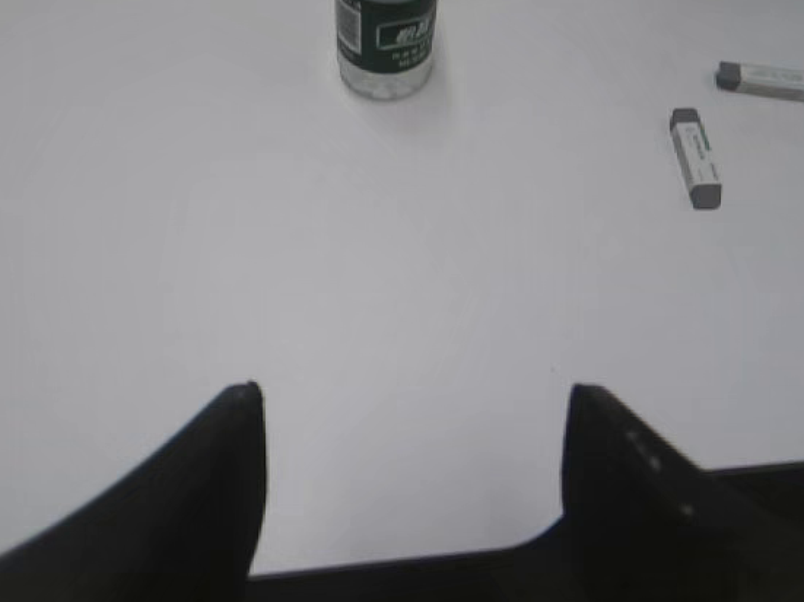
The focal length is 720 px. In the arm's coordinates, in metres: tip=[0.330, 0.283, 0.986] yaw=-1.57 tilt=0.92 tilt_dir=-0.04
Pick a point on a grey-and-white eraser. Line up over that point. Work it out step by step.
Grey-and-white eraser: at (693, 149)
Where the gripper would land: (377, 595)
Offset right in the picture ~ 0.179 m
Offset up in the picture ~ 0.237 m
Picture right, in the arm's axes = (cos(yaw), sin(yaw)) = (cos(-1.57), sin(-1.57)) = (0.001, -1.000)
Picture up, in the arm's axes = (-sin(yaw), cos(yaw)) = (1.000, 0.001)
Move = offset right * picture right + offset up * picture up = 0.179 * (0.001, -1.000) + 0.237 * (1.000, 0.001) = (0.237, -0.179) m
Target = tip + move = (0.330, 0.283) + (0.237, -0.179) = (0.567, 0.104) m
Distance to move = sqrt(0.237**2 + (-0.179)**2) = 0.297 m
Lined up to begin with (within 0.02 m)? 0.297 >= 0.02, so no
